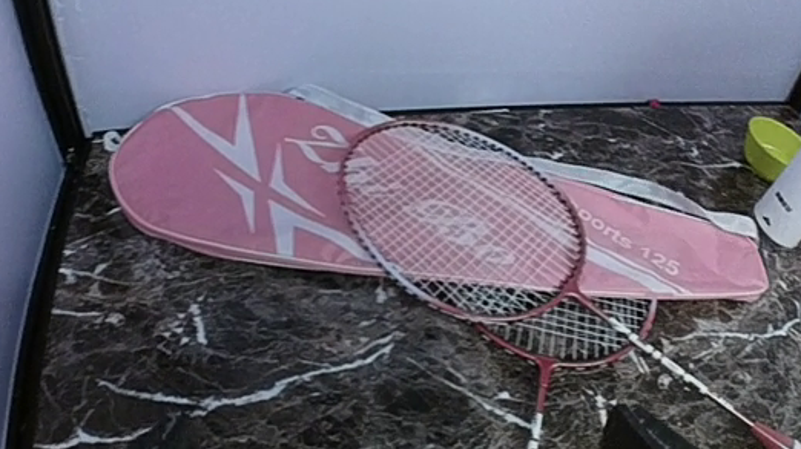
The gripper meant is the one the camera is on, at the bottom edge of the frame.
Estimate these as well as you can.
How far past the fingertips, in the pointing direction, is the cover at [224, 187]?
0.364m
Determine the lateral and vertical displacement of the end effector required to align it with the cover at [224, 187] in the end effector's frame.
Left by 0.163m and down by 0.125m
